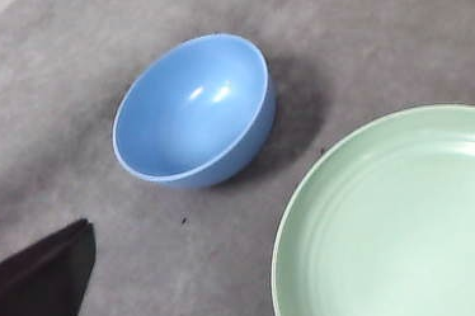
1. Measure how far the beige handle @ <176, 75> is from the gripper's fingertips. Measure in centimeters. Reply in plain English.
I'd need a view that shows the beige handle, and this one doesn't.
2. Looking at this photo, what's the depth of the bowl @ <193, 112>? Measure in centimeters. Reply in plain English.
49.8 cm from the camera.
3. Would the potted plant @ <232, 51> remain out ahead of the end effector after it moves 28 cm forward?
I can't tell, because I don't see any potted plant.
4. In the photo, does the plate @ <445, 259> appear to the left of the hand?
Nope.
